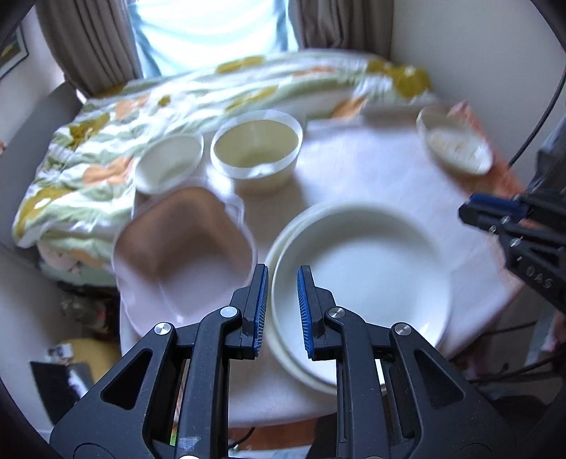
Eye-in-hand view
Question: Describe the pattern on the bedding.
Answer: It has wavy green and white stripes with yellow and orange leaf or flower shapes.

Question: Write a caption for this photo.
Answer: A robot's black gripper reaches over a table of bowls and dishes in a bedroom.

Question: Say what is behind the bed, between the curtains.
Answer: a bright window

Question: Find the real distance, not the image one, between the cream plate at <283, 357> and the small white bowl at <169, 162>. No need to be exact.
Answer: Estimated: 0.30 meters.

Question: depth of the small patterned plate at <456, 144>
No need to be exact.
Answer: The small patterned plate at <456, 144> sits about 0.32 meters away.

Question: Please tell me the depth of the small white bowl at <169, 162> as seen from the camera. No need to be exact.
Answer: The small white bowl at <169, 162> sits about 0.30 meters away.

